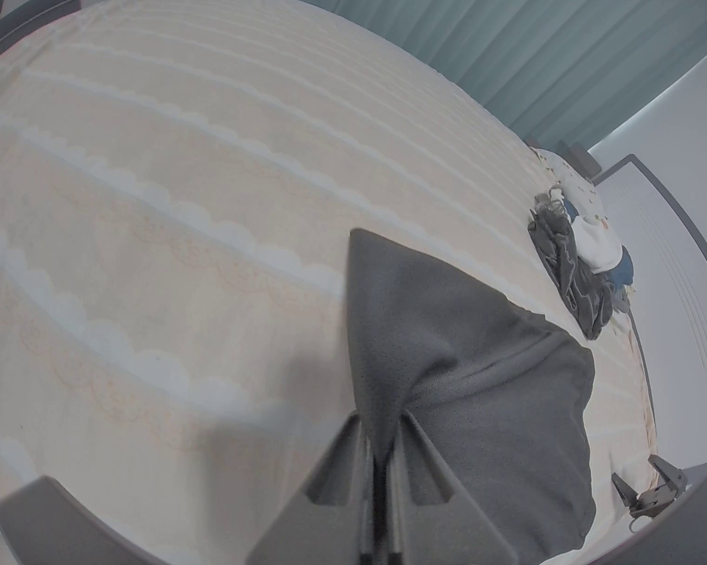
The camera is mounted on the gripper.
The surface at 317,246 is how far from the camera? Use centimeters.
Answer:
14.6
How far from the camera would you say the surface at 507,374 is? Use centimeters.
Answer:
14.9
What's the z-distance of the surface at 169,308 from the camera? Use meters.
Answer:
0.096
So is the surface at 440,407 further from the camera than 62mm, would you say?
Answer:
yes
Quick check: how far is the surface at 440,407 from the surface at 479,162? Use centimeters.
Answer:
41.0
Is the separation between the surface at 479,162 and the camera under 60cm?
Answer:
yes
